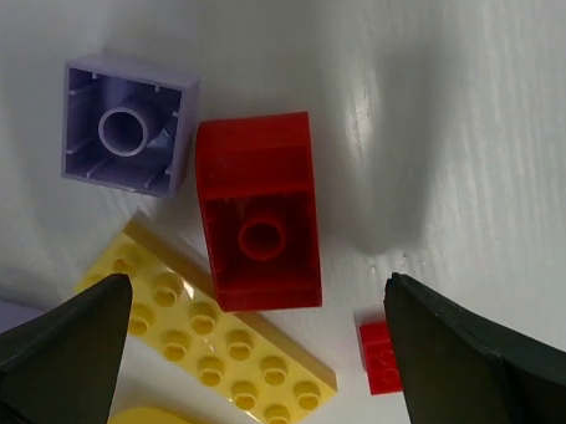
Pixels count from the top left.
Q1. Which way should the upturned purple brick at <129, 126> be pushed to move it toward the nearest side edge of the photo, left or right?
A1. left

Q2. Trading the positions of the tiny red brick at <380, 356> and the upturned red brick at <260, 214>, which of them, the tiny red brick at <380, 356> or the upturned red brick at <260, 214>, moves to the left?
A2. the tiny red brick

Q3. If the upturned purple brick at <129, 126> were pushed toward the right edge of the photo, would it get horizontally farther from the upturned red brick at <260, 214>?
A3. no

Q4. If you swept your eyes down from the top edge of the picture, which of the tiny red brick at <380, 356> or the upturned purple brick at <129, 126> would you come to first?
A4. the upturned purple brick

